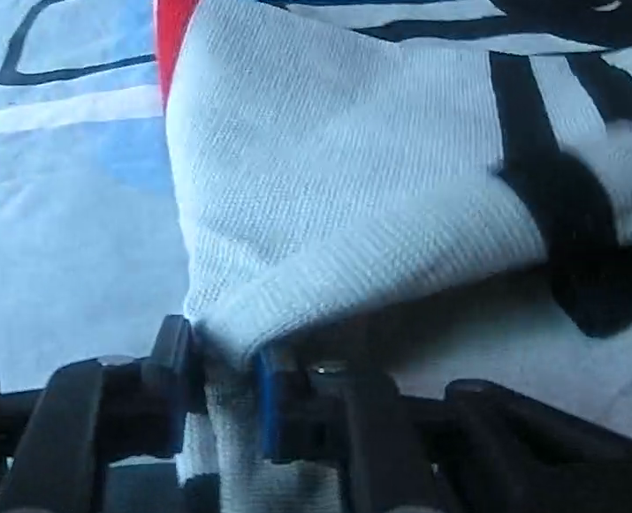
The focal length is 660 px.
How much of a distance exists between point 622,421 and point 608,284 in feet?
0.139

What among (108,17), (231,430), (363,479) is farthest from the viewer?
(108,17)

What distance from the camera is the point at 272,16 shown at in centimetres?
23.7

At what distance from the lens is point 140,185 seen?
0.213 meters

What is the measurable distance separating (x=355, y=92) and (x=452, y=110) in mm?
34

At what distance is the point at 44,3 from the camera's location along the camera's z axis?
1.102ft

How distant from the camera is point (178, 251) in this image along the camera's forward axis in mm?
192

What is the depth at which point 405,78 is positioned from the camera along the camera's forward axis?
0.231m

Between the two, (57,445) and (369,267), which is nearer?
(57,445)

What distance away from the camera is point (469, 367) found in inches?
6.18

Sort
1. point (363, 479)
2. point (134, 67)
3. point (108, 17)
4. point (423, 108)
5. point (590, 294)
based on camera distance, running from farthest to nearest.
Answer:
1. point (108, 17)
2. point (134, 67)
3. point (423, 108)
4. point (590, 294)
5. point (363, 479)

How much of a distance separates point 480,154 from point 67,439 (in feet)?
0.517

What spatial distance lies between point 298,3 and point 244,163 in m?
0.163

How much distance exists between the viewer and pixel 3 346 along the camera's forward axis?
0.165m

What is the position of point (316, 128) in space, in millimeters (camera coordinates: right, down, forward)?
(1, -41, 207)

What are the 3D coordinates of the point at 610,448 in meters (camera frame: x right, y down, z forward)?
(0.040, 0.026, 0.079)

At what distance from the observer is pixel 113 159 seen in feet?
0.739

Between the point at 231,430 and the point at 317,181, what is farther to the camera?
the point at 317,181

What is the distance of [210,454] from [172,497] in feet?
0.042

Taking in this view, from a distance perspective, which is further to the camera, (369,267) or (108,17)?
(108,17)

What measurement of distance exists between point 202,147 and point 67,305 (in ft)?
0.211

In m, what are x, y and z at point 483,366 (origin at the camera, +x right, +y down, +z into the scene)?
(0.042, 0.028, 0.157)

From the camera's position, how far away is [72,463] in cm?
7.1
